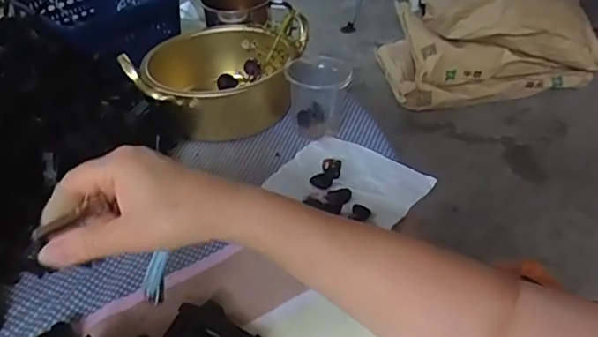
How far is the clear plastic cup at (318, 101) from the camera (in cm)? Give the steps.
Endpoints: (318, 55), (318, 138)
Real size ~ 9.1 cm
Apparent size = 138 - 55 = 83 px
Focal length ~ 530 px
Depth = focal length * real size / apparent size = 530 * 9.1 / 83 = 58.1 cm
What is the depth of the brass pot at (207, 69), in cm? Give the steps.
Endpoints: (118, 64), (308, 22)
Real size ~ 22.2 cm
Apparent size = sqrt((308 - 118)**2 + (64 - 22)**2) = 195 px
Depth = focal length * real size / apparent size = 530 * 22.2 / 195 = 60.3 cm
